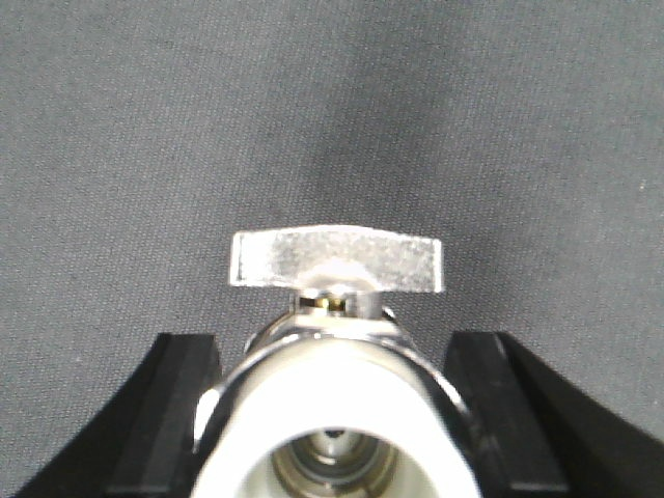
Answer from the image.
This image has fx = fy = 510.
Prompt: delta depth the dark grey conveyor located at (332, 114) vs the silvery valve located at (338, 363)? Give it in metres. Reply in plain English.
Response: The depth gap between the silvery valve located at (338, 363) and the farther dark grey conveyor located at (332, 114) is 0.162 m.

Prompt: How far away from the viewer does the surface at (587, 147) sit? Give it in metres. Reply in plain English.
Response: The surface at (587, 147) appears at a camera distance of 0.246 m.

Prompt: Is the camera closer to the surface at (202, 241) than to the surface at (527, 470)? Answer yes or no.
Response: No.

